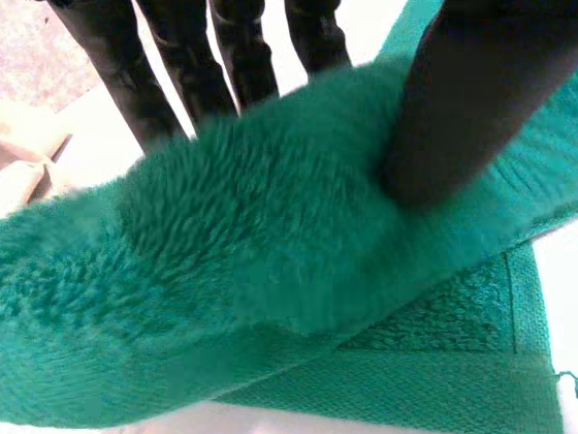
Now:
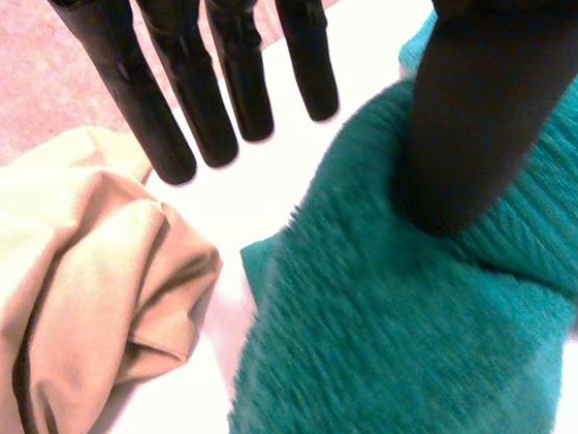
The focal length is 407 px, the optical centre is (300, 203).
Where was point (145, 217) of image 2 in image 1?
[22, 179]
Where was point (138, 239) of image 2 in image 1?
[14, 200]
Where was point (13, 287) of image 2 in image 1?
out of view
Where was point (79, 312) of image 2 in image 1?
out of view
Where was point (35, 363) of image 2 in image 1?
out of view
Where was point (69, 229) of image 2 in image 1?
out of view
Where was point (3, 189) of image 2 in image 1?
out of view
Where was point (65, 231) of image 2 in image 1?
out of view
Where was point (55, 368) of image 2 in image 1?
out of view
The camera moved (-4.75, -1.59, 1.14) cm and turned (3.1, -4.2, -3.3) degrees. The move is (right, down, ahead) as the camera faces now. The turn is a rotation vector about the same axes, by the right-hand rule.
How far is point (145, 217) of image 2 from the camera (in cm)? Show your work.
Same point in image 1: (22, 179)
Lens distortion: small
Corrected for the turn = (22, 179) rotated by (-3.1, 4.2, 3.3) degrees = (65, 187)
Disparity in x = 65 - 145 = -80 px
Pixels from centre = 65 - 300 = -235 px
Depth = (focal length * move right - pixels from centre * move ahead) / disparity = (407 * (-4.75) - (-235) * 1.14) / (-80) = (-1933.25 - (-267.9)) / (-80) = -1665.35 / (-80) = 20.8 cm
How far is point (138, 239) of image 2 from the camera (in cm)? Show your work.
Same point in image 1: (14, 200)
Lens distortion: small
Corrected for the turn = (14, 200) rotated by (-3.1, 4.2, 3.3) degrees = (56, 207)
Disparity in x = 56 - 138 = -82 px
Pixels from centre = 56 - 300 = -244 px
Depth = (focal length * move right - pixels from centre * move ahead) / disparity = (407 * (-4.75) - (-244) * 1.14) / (-82) = (-1933.25 - (-278.16)) / (-82) = -1655.09 / (-82) = 20.2 cm
